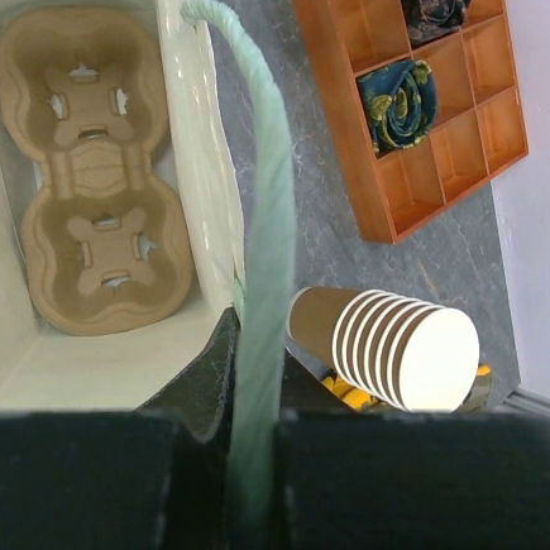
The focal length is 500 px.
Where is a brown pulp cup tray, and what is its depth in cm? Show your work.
Location: (76, 68)
Edge pixels: (67, 7), (120, 330)
Size in the image = √((120 − 67)² + (330 − 7)²) = 327 px
Real size ≈ 21.7 cm
Distance from the camera = focal length × real size / size in the image = 500 × 21.7 / 327 = 33.2 cm
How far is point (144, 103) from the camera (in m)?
0.342
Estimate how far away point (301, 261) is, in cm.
51.1
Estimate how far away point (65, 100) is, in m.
0.345
